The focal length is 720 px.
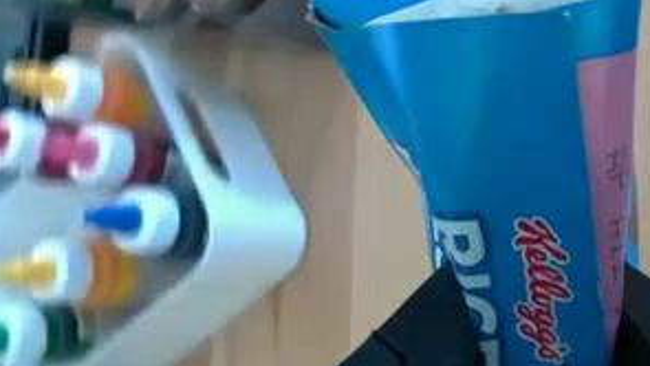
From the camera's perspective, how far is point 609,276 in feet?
0.24

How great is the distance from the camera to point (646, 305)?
78mm

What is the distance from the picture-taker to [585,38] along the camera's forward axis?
0.07m

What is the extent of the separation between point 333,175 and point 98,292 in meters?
0.13

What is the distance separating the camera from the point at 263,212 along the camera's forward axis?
368 mm

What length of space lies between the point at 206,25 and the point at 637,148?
9.16 inches

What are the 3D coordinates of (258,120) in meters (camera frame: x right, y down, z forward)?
(-0.036, -0.037, 0.429)

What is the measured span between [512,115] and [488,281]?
0.02m

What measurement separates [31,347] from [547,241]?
33.9 cm

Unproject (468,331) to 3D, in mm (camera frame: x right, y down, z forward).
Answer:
(16, 16, 76)

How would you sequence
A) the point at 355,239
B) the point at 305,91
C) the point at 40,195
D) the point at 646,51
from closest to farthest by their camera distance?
1. the point at 646,51
2. the point at 355,239
3. the point at 305,91
4. the point at 40,195

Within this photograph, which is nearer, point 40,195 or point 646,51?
point 646,51

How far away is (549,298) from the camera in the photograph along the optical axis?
7.4cm

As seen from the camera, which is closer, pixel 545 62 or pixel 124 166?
pixel 545 62

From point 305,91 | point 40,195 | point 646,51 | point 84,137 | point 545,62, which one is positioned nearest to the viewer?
point 545,62

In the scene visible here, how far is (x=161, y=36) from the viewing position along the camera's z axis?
46.9 cm

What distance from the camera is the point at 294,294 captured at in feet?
1.31

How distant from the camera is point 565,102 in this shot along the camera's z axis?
6.8 centimetres

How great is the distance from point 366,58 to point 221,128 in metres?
0.32

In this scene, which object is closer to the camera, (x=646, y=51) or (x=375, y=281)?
(x=646, y=51)

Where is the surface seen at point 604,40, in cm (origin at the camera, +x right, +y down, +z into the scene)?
(2.7, -1.4, 6.6)

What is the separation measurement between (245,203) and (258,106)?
90 mm

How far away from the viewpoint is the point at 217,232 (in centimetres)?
33.0
